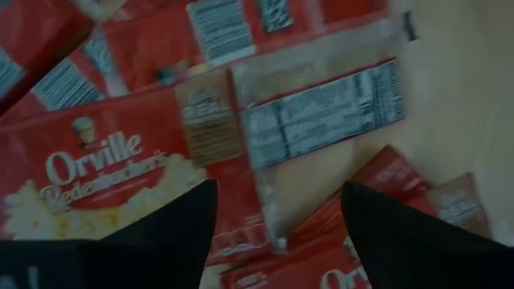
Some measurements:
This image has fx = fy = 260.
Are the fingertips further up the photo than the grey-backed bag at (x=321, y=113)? No.
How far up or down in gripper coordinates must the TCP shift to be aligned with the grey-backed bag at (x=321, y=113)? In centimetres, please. Up: 2.1 cm.
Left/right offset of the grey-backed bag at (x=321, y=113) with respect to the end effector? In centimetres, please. Right: 2.8 cm.
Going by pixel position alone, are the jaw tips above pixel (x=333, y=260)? Yes.
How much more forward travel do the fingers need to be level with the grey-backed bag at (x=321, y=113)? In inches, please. Roughly 2.3 in.
